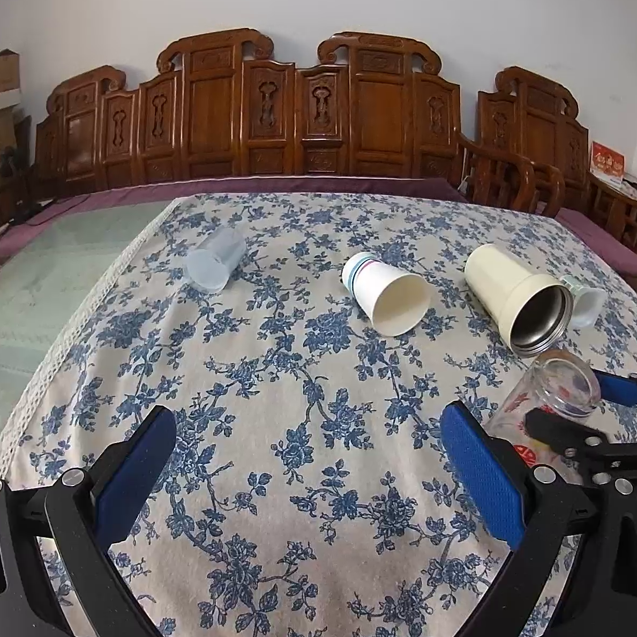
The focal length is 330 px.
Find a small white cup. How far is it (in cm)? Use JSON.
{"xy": [586, 301], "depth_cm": 32.6}
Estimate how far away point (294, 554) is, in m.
0.169
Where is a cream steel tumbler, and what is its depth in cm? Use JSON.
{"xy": [516, 297], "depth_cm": 27.9}
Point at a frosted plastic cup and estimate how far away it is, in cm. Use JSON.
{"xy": [213, 259], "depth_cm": 37.5}
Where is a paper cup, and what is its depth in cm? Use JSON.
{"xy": [388, 292], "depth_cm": 30.6}
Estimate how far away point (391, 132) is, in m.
1.184
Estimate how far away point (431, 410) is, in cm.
26.1
